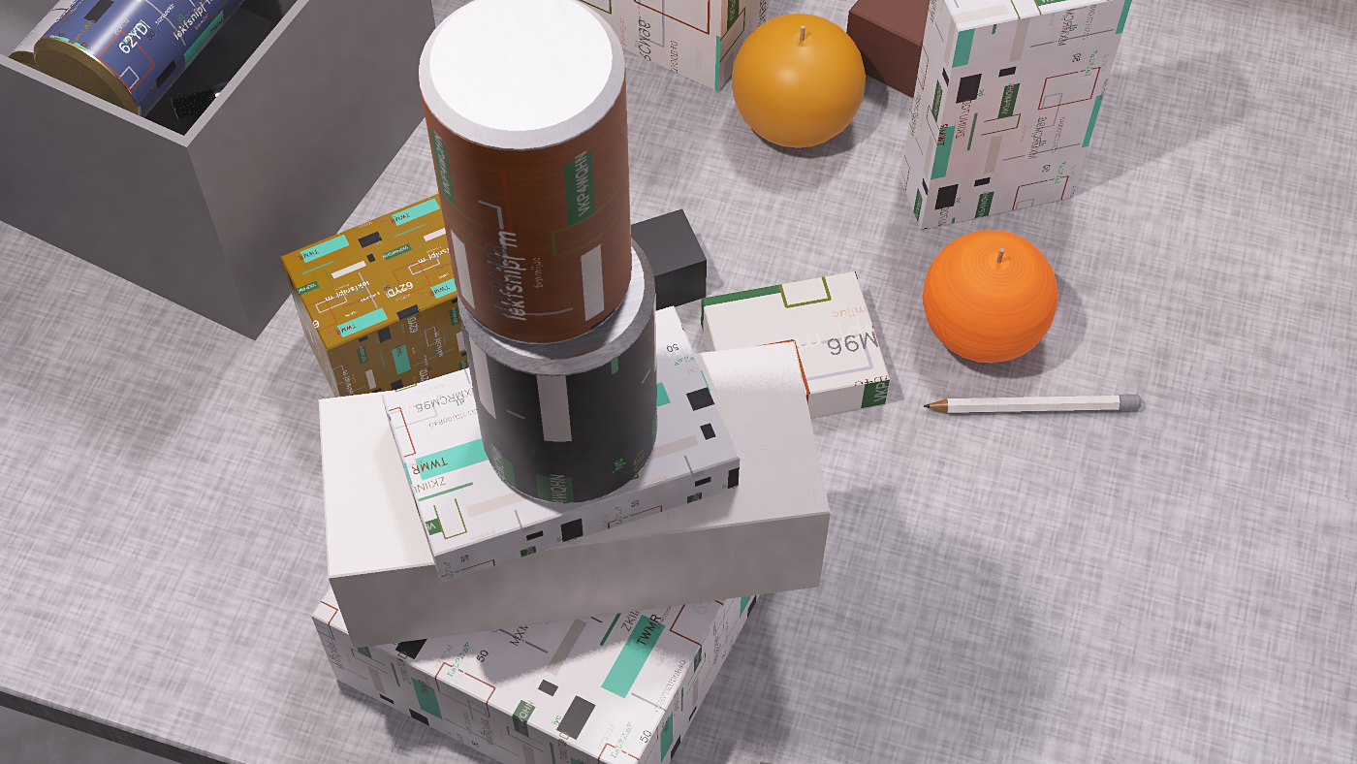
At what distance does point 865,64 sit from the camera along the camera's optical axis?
1125 mm

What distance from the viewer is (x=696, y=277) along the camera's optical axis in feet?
3.380

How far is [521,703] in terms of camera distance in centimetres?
84.5

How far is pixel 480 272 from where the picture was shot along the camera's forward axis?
65.7 centimetres

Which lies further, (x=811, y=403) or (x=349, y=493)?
(x=811, y=403)

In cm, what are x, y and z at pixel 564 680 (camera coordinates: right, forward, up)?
(-5.1, 85.1, -13.4)

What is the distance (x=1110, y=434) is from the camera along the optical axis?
3.299 ft

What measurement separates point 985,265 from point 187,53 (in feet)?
1.450

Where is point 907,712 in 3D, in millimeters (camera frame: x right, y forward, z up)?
(112, 925, -161)

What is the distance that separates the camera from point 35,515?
0.980m

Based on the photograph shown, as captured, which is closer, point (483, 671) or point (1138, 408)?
point (483, 671)

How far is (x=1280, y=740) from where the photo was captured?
918 mm

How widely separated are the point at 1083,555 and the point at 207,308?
48.5 centimetres

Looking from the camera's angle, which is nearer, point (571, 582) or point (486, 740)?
point (571, 582)

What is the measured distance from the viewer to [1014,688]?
3.056 ft

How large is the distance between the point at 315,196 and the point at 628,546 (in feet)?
1.084

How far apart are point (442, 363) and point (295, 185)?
12.2cm
